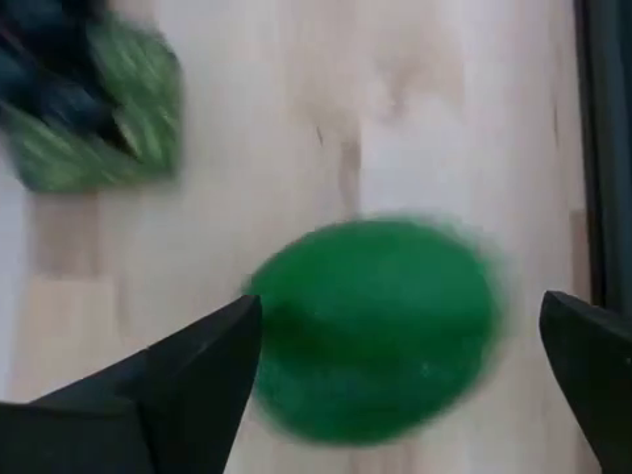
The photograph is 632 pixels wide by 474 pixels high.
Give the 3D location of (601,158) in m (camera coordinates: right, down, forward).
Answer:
(0.117, -0.032, 0.163)

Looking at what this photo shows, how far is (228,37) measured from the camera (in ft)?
0.605

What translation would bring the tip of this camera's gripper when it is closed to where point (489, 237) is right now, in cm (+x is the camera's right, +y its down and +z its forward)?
(4.8, -1.9, 6.1)

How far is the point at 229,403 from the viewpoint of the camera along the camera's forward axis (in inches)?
3.55

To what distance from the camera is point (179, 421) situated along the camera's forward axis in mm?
72

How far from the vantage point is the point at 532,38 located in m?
0.177

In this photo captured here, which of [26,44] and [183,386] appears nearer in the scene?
[183,386]

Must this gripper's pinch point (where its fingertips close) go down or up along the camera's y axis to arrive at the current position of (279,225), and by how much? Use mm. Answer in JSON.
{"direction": "up", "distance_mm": 24}

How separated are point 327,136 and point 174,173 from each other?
0.200ft

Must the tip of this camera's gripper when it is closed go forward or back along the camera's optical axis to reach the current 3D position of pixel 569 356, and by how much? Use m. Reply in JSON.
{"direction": "back", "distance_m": 0.021}

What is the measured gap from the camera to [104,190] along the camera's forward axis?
18.0 centimetres

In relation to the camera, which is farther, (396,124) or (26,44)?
(396,124)

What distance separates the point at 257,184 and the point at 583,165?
0.449 ft

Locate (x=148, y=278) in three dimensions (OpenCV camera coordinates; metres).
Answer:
(-0.065, 0.016, 0.174)

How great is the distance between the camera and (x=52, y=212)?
0.589 feet

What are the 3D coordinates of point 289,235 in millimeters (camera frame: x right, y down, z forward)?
(-10, -1, 173)

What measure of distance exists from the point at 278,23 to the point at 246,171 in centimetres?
6.6

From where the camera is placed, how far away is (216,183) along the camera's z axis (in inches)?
6.98

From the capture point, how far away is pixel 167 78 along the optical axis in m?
0.168

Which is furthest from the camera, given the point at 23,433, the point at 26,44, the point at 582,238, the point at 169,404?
the point at 582,238

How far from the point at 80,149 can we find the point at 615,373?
16.7cm

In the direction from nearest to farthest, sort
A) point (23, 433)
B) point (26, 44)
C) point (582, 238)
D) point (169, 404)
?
point (23, 433) < point (169, 404) < point (26, 44) < point (582, 238)

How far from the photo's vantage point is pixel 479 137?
0.173 metres

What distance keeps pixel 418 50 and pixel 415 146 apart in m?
0.043

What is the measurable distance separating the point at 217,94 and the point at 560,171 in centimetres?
14.7

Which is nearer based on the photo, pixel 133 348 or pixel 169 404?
pixel 169 404

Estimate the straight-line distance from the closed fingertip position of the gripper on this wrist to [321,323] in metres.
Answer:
0.026
